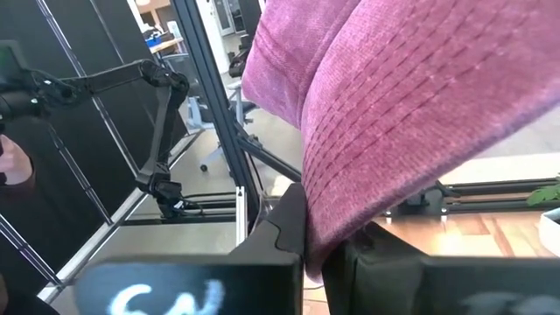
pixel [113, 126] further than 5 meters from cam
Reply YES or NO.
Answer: NO.
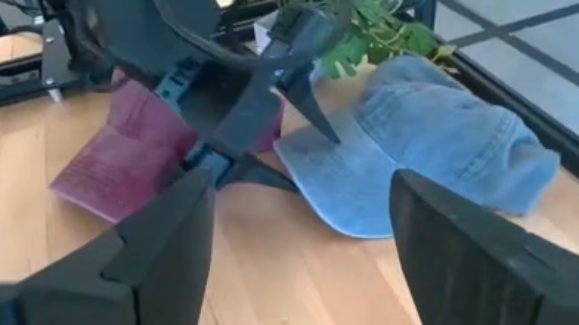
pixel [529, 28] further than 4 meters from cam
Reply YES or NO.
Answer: NO.
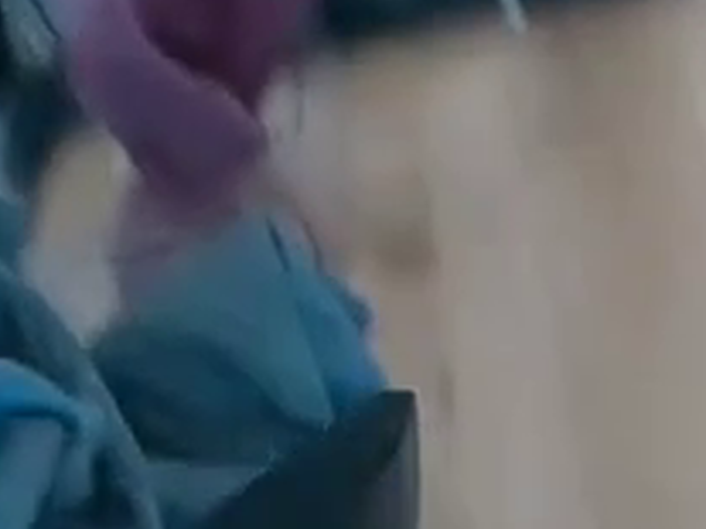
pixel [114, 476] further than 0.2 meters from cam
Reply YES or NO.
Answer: YES.
